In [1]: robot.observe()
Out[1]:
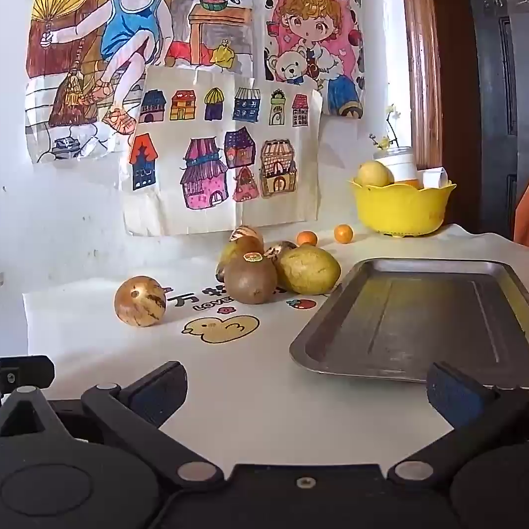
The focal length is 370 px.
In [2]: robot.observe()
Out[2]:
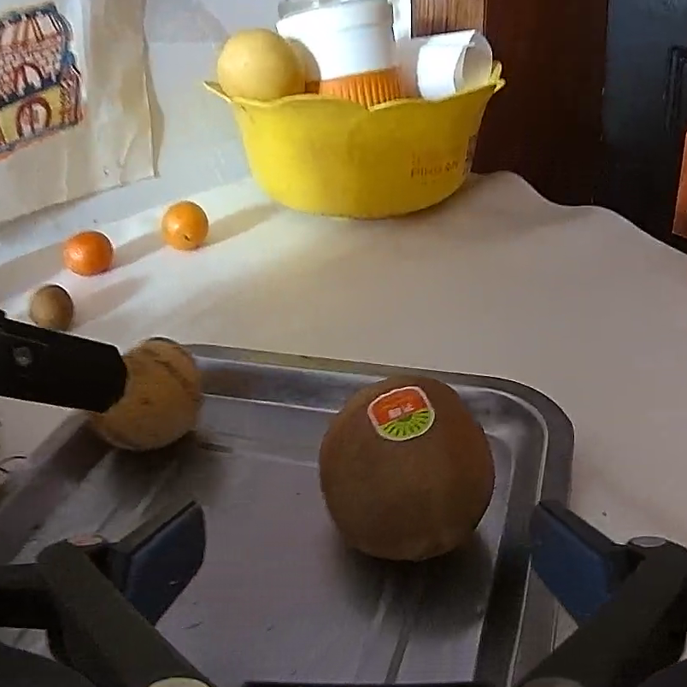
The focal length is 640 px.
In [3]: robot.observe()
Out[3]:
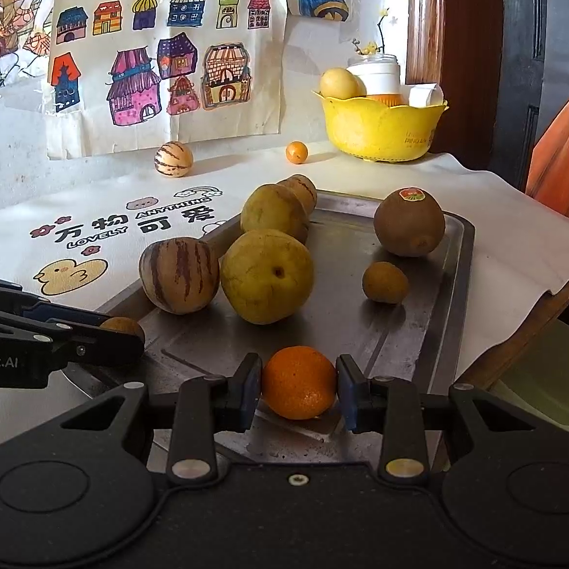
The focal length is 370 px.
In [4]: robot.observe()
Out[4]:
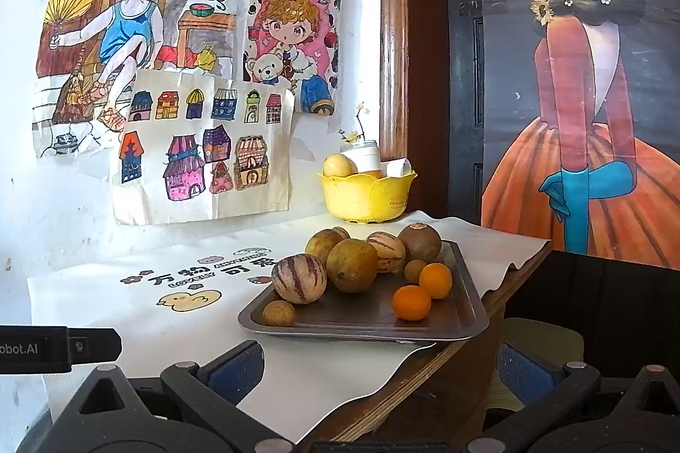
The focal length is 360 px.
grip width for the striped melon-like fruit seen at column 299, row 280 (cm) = 5.2
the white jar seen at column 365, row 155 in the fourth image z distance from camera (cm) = 70.8
